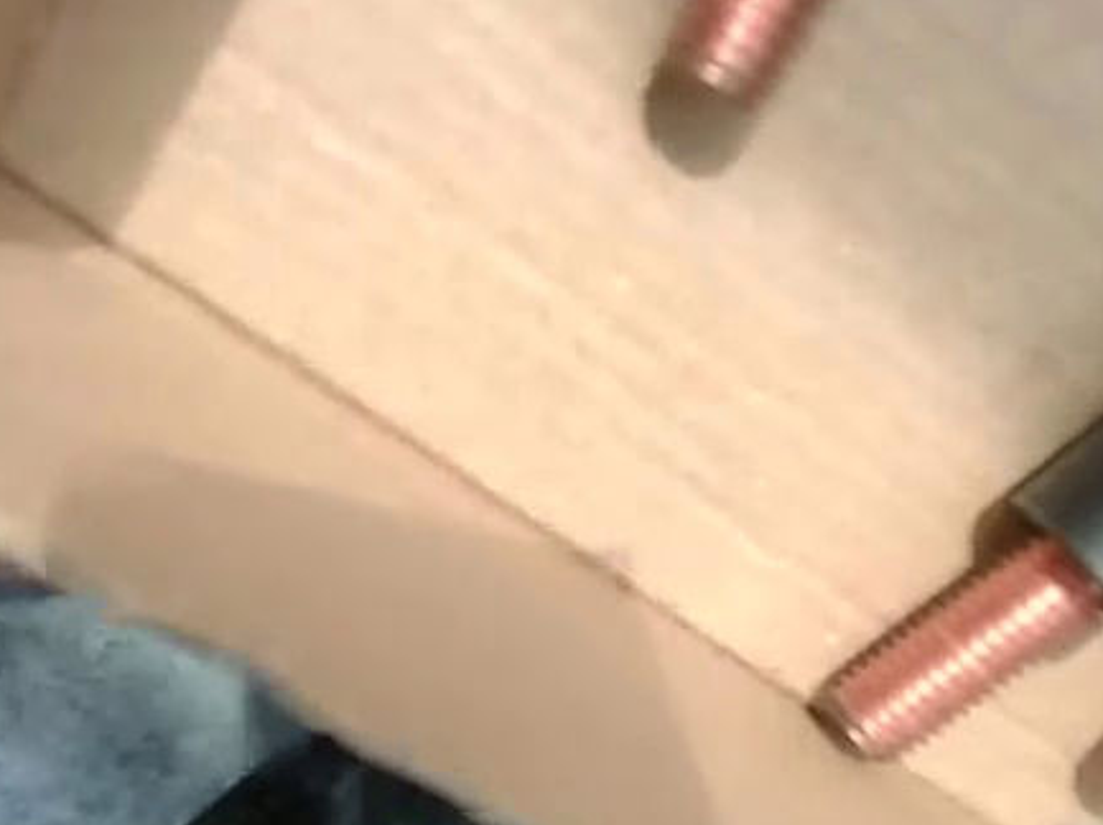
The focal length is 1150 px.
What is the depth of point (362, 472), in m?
0.089
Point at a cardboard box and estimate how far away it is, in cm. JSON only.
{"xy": [304, 309], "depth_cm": 9.5}
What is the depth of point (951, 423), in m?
0.100
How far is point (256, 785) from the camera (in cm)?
11.1
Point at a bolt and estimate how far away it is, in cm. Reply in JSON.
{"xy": [1035, 604], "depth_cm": 9.9}
